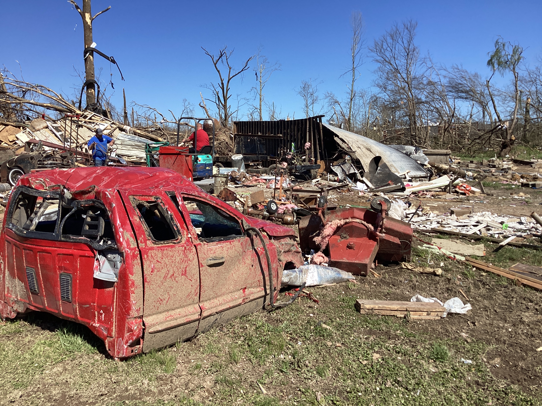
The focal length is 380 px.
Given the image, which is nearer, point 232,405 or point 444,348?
point 232,405

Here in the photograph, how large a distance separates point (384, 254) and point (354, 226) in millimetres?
842

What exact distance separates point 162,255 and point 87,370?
1.13m

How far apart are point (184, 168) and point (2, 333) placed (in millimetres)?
8354

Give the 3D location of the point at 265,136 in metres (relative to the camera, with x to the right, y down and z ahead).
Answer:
(-0.29, -3.66, 20.73)

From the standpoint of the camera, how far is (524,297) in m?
5.36

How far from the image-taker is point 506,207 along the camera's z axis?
1228 centimetres

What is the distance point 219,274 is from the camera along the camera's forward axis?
3.86 meters

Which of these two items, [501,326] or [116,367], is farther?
[501,326]

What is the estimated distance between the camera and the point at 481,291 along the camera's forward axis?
562 cm

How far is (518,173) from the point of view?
2094cm

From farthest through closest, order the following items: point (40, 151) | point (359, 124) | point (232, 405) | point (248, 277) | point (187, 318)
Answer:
point (359, 124)
point (40, 151)
point (248, 277)
point (187, 318)
point (232, 405)

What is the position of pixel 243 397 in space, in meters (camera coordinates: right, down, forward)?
(-0.22, 1.57, 3.05)

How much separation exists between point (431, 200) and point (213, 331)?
39.4 feet

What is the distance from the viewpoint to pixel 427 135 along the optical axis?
1152 inches

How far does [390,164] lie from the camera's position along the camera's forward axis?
705 inches

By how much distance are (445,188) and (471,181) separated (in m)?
3.27

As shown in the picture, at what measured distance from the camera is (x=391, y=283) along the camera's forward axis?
227 inches

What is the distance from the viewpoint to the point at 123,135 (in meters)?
19.1

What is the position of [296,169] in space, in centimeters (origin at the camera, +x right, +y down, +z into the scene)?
(121, -155, 1766)

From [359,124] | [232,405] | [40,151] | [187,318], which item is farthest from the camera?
[359,124]

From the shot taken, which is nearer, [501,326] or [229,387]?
[229,387]

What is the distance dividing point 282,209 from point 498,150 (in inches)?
1025
